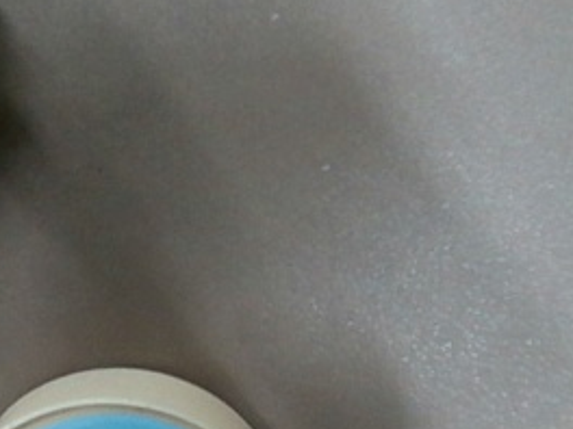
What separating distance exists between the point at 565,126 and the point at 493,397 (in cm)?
4.9

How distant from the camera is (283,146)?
0.480ft

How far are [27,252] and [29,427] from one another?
3.1 centimetres

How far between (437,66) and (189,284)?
0.185ft

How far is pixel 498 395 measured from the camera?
154 millimetres

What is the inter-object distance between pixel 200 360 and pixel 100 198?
0.112ft

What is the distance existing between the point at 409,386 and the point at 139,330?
0.049 meters

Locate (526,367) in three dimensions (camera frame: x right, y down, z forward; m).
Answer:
(0.042, 0.027, 0.154)

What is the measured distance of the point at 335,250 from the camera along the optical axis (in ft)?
0.489

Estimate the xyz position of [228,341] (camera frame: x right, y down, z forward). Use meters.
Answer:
(-0.010, 0.023, 0.150)

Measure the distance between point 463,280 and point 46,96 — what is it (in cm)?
7.9

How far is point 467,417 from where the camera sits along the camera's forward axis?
154 millimetres

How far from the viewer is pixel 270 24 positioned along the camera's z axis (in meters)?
0.144

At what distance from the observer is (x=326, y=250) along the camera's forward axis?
14.9 cm

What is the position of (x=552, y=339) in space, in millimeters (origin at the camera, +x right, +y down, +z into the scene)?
(46, 22, 153)

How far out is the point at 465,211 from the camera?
150 millimetres

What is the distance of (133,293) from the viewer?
14.8cm

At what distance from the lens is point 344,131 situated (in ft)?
0.482
